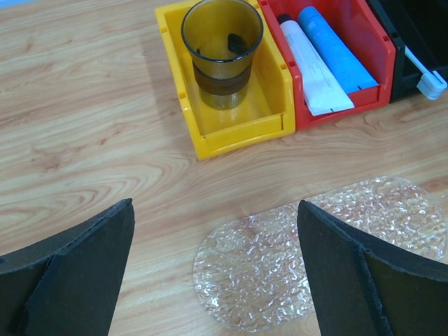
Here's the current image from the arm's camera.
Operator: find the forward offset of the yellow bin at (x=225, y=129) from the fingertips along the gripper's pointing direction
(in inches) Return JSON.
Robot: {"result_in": 6.7}
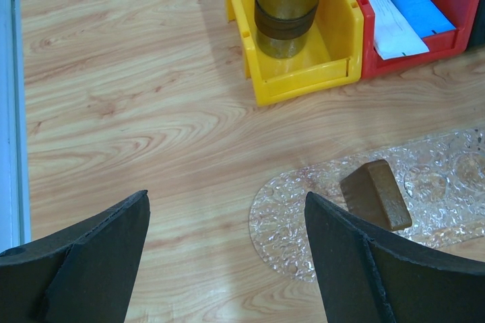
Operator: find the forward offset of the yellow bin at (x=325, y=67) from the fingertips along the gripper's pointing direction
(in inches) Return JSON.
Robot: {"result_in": 7.8}
